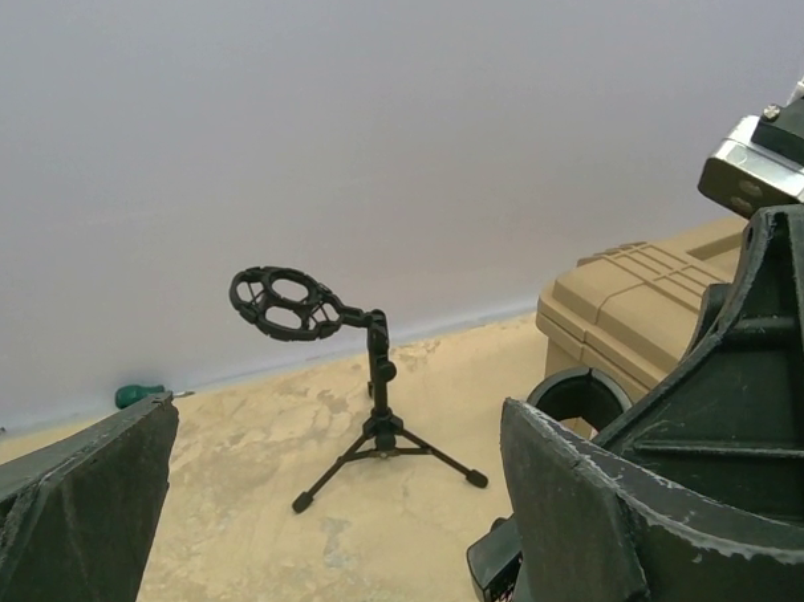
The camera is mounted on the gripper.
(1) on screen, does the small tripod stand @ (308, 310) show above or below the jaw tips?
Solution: The small tripod stand @ (308, 310) appears above the jaw tips in the picture.
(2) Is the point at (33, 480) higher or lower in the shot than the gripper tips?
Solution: In the shot, the point at (33, 480) appears lower than the gripper tips.
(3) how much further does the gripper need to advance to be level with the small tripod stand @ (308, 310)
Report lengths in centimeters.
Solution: It's 25.5 centimeters.
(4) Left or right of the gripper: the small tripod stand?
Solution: left
